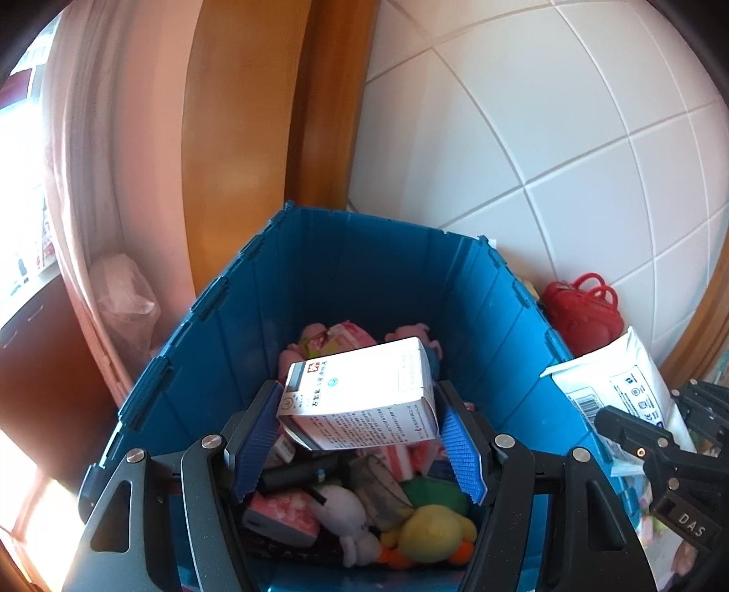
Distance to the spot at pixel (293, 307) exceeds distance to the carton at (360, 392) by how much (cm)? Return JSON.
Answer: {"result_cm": 43.6}
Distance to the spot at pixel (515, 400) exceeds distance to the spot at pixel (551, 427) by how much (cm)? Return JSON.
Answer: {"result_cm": 7.7}
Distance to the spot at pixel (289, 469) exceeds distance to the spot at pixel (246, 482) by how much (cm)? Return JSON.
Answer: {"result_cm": 23.0}
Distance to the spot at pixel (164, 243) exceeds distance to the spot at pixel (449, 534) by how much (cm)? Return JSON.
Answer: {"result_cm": 66.2}
